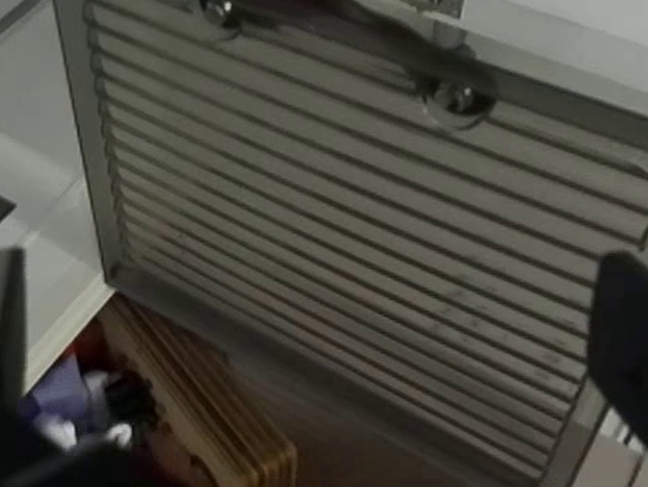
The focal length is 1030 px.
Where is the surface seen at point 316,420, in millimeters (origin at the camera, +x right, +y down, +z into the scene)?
(-4, 72, 438)

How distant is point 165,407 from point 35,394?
58mm

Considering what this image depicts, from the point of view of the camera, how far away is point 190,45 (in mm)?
320

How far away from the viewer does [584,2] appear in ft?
2.711

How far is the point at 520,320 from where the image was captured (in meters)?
0.345

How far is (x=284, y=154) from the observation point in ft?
1.112

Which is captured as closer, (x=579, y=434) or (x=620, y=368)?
(x=620, y=368)

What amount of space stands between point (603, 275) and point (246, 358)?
289 mm

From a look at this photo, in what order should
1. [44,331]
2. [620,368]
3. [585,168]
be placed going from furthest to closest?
[44,331]
[585,168]
[620,368]

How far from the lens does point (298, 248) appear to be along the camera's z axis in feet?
1.230

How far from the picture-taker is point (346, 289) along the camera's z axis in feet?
1.245

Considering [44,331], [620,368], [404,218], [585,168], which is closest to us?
[620,368]

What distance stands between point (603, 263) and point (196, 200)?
0.766 ft

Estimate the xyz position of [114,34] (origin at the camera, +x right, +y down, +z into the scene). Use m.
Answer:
(-0.069, -0.069, 0.334)

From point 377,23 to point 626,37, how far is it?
56.2cm

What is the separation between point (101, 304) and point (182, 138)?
0.448 ft

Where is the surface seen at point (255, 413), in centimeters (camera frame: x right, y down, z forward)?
(-3.0, 7.2, 44.6)

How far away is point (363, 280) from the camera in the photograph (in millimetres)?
374

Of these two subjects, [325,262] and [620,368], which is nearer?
[620,368]

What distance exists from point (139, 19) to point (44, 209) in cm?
18.1

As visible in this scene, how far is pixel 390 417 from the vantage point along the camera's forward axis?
1.405 feet

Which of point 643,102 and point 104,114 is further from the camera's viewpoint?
point 643,102

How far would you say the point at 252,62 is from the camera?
0.314 m
